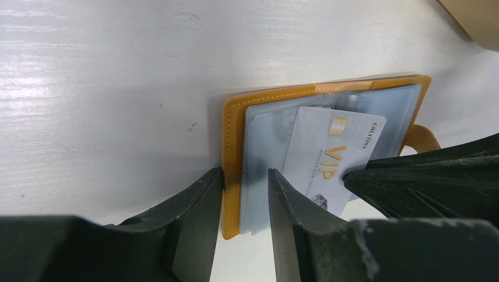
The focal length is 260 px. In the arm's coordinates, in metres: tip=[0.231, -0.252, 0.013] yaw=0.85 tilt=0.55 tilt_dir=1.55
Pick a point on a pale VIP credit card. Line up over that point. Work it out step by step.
Pale VIP credit card: pixel (335, 135)
Where the gripper would land: (244, 172)
Gap right in the image ≈ 0.058 m
Gap up in the image ≈ 0.015 m
Image right, in the arm's axes = (cos(yaw), sin(yaw)) = (cos(0.85), sin(0.85)) = (0.660, 0.751)
Image up, in the arm's axes = (-sin(yaw), cos(yaw)) = (-0.751, 0.660)
Move = gap right · image right + gap up · image up = 0.058 · (0.660, 0.751) + 0.015 · (-0.751, 0.660) = (0.027, 0.053) m
New position = tip + move = (0.231, -0.252) + (0.027, 0.053) = (0.258, -0.199) m
Length of the move = √(0.027² + 0.053²) = 0.059 m
Already lined up (within 0.02 m)? 0.059 ≥ 0.02, so no
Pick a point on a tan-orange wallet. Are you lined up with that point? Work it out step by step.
Tan-orange wallet: pixel (420, 140)
Where the gripper would land: (244, 172)
Gap right in the image ≈ 0.149 m
Gap up in the image ≈ -0.010 m, ignoring height (the point only appears above the landing spot because of the viewpoint)
Image right, in the arm's axes = (cos(yaw), sin(yaw)) = (cos(0.85), sin(0.85)) = (0.660, 0.751)
Image up, in the arm's axes = (-sin(yaw), cos(yaw)) = (-0.751, 0.660)
Move = gap right · image right + gap up · image up = 0.149 · (0.660, 0.751) + (-0.010) · (-0.751, 0.660) = (0.106, 0.105) m
New position = tip + move = (0.231, -0.252) + (0.106, 0.105) = (0.337, -0.147) m
Length of the move = √(0.106² + 0.105²) = 0.149 m
Lined up (within 0.02 m)? 0.149 ≥ 0.02, so no
